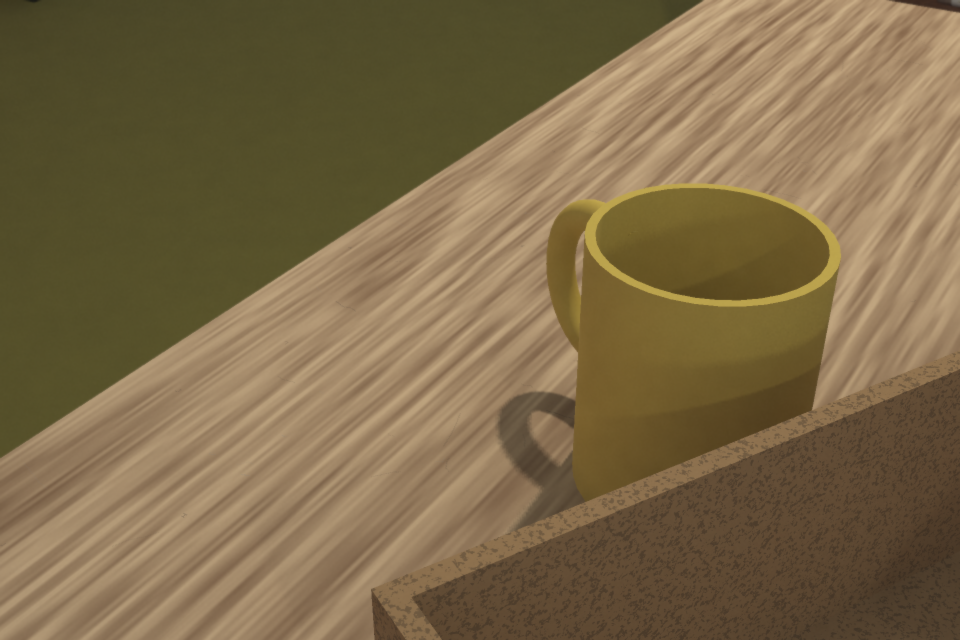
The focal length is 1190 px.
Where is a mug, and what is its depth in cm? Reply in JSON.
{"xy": [680, 348], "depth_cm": 31.2}
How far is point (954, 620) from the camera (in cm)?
32.1
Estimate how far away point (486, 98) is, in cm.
230.3
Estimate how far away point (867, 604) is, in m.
0.33
